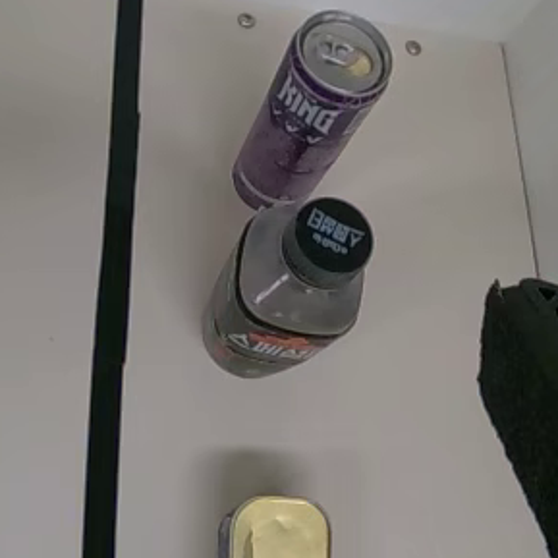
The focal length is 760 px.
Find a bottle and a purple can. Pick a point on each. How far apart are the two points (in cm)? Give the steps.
Bottle: at (286, 296), depth ≈ 36.6 cm
Purple can: at (334, 72), depth ≈ 40.0 cm
Offset across the image ≈ 11.9 cm
Depth offset = 40.0 − 36.6 = 3.4 cm
Straight-line distance = √(offset across the image² + depth offset²) = √(11.9² + 3.4²) = 12.4 cm
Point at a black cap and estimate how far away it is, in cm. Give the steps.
Location: (329, 238)
Edge pixels: (304, 278), (353, 207)
Size in pixels = √((353 − 304)² + (278 − 207)²) = 86 px
True size ≈ 4.1 cm
Distance from the camera = focal length × true size ÷ size in pixels = 760 × 4.1 ÷ 86 = 36.2 cm
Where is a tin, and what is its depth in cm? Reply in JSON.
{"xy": [273, 545], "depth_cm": 40.6}
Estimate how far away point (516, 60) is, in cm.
62.7
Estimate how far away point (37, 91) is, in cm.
51.6
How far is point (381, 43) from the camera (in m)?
0.414
